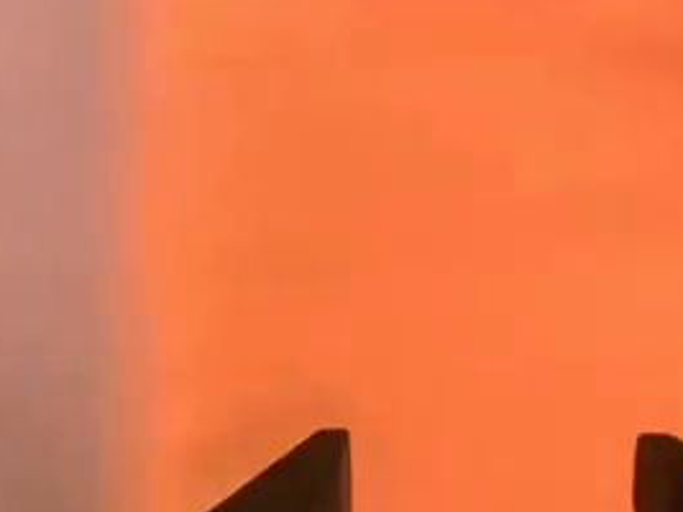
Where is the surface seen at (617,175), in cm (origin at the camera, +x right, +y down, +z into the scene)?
(5.6, -1.6, 16.4)

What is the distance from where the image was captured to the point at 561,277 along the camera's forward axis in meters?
0.161

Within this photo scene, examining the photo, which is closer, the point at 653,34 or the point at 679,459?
the point at 679,459

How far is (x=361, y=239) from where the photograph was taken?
0.161 meters

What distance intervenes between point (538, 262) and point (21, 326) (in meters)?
0.097

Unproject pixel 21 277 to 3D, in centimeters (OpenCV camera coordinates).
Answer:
(-5.8, 0.4, 16.0)

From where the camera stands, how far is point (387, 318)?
15.9 centimetres

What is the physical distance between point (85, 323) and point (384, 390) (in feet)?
0.186

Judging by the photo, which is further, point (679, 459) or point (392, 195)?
point (392, 195)

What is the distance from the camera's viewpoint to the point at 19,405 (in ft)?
0.512

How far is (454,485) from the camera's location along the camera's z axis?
0.509 feet

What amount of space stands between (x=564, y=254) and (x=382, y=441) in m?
0.051

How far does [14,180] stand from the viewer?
0.532 ft

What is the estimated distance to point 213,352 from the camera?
0.157m

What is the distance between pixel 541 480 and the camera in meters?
0.156

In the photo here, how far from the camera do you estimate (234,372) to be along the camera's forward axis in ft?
0.514

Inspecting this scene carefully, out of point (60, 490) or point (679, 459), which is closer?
point (679, 459)

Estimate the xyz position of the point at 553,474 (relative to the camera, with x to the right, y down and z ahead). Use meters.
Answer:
(0.041, 0.042, 0.156)

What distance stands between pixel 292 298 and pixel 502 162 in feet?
0.160

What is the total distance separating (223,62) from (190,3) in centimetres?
1.3
